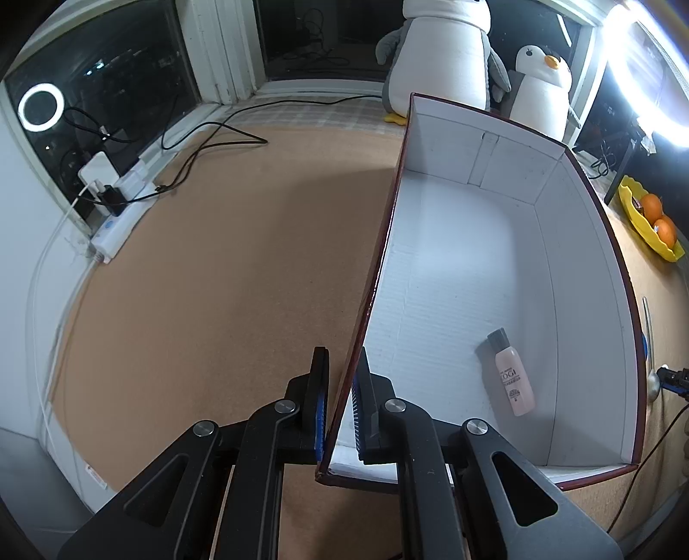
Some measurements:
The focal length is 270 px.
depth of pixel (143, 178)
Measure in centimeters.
27.7 centimeters
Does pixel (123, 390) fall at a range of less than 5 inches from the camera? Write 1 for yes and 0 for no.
0
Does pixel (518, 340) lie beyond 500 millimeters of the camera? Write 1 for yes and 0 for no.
0
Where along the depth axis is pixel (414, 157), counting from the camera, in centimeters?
27.4 centimeters
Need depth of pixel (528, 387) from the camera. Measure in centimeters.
14.9 centimeters
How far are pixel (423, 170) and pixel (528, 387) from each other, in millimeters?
256 millimeters
